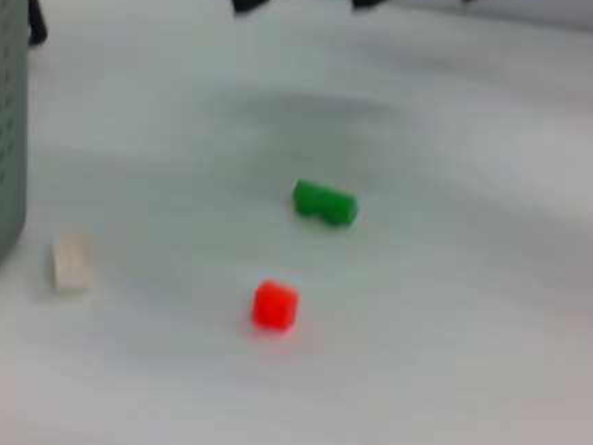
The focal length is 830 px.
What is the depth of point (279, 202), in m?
0.45
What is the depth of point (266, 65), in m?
0.65
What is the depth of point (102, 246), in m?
0.40
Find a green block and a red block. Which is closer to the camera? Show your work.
Green block: at (319, 201), depth ≈ 42.8 cm
Red block: at (276, 302), depth ≈ 34.2 cm
Compare the depths: 34.2 < 42.8
Answer: red block
